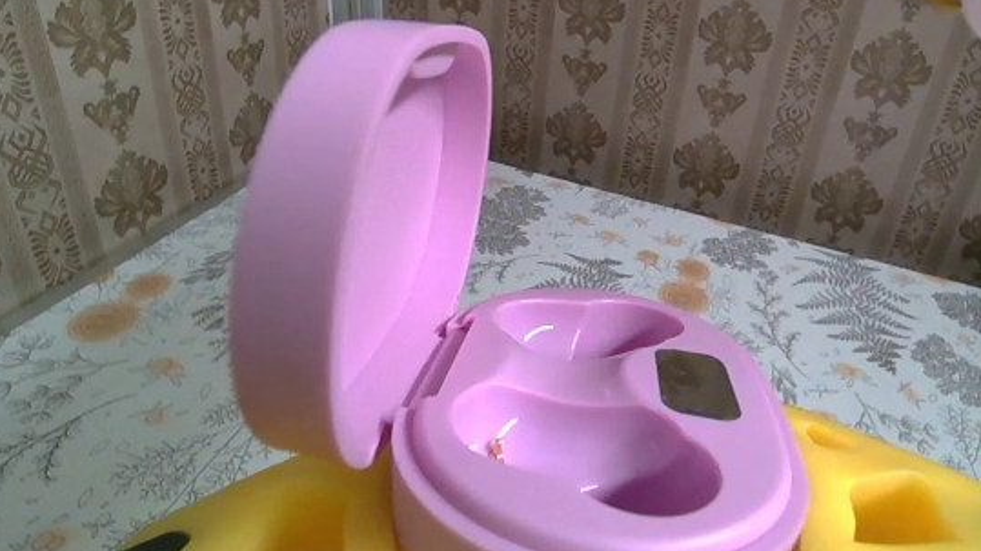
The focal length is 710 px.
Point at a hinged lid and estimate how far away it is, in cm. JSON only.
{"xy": [412, 195], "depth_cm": 8.4}
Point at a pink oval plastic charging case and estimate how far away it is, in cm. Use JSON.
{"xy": [597, 459], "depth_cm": 7.0}
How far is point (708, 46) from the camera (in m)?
0.670
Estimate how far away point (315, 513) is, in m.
0.067
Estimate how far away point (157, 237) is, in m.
0.579
